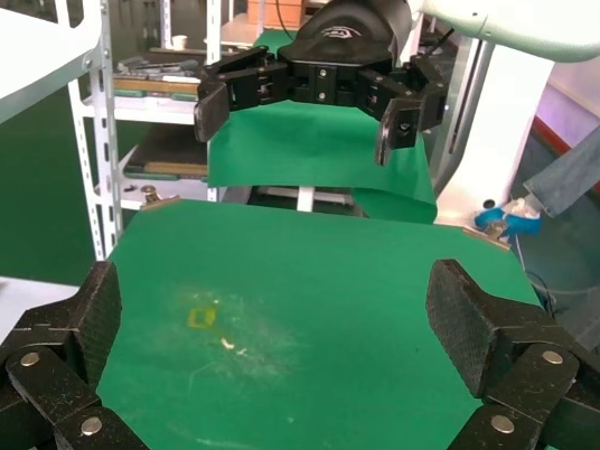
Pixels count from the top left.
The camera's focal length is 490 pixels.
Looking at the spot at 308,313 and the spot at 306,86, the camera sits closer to the spot at 306,86.
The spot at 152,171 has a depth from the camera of 1.97 m.
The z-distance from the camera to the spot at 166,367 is 0.50 m.
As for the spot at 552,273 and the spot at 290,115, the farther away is the spot at 552,273.
